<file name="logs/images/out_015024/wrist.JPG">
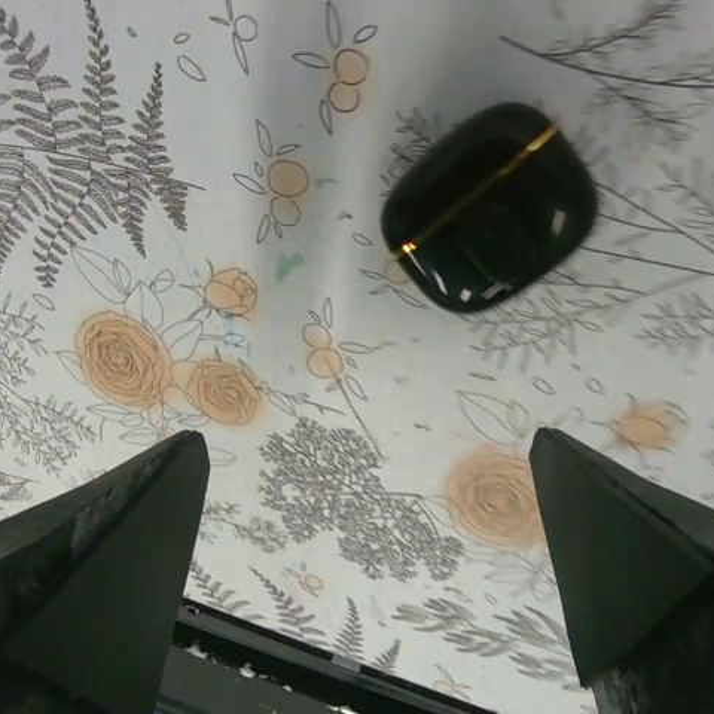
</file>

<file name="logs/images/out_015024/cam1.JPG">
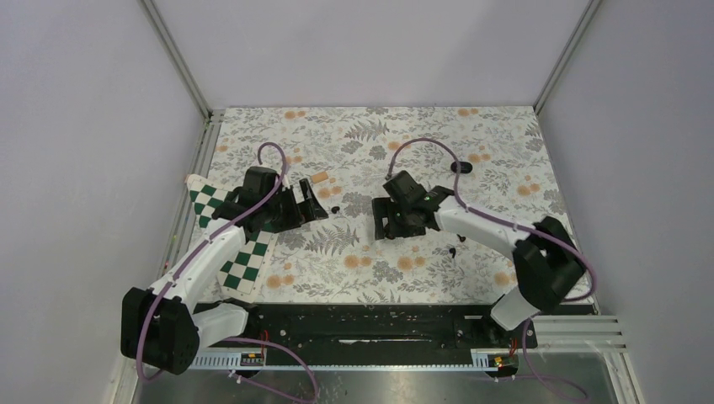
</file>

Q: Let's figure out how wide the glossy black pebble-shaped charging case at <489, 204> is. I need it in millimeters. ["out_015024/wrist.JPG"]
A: 52 mm
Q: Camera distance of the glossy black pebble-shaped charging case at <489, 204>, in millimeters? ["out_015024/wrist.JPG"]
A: 159 mm
